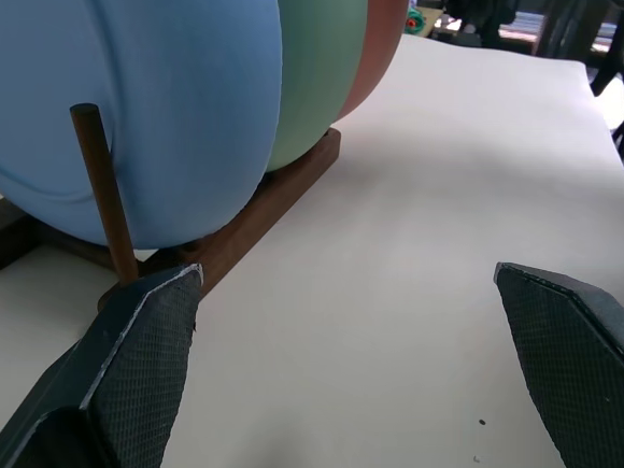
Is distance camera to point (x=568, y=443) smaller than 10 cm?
yes

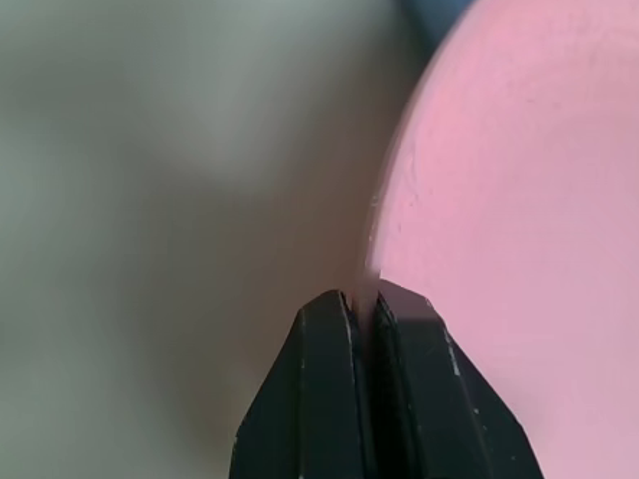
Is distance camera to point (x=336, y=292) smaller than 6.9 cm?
no

